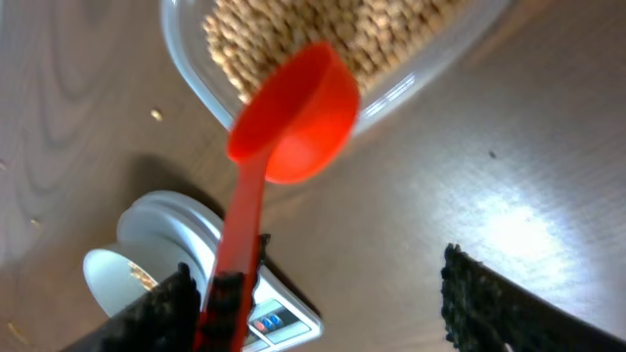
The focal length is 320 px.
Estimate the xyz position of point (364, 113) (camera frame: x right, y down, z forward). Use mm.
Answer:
(26, -28, 150)

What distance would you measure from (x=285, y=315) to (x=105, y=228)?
274 millimetres

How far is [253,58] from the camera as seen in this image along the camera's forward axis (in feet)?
0.56

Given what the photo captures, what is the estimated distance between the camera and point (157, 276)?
0.26 metres

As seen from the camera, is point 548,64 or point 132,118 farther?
point 132,118

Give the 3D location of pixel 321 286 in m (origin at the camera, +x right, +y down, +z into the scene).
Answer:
(0.011, 0.107, 0.303)

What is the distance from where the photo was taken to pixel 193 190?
0.32 metres

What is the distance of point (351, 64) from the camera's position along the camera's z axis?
0.525 ft

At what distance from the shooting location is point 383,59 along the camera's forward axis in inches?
5.99

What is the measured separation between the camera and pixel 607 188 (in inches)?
7.14

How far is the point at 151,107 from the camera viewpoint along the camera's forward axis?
0.29 m

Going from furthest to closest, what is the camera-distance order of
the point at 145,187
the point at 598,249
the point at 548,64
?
1. the point at 145,187
2. the point at 598,249
3. the point at 548,64

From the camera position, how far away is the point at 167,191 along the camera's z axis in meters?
0.33

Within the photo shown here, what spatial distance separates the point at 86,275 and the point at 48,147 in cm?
19.0

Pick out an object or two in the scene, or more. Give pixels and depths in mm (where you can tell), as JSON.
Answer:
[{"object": "red scoop", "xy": [292, 108]}, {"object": "tub", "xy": [181, 39], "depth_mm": 168}]

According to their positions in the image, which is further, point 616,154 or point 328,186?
point 328,186
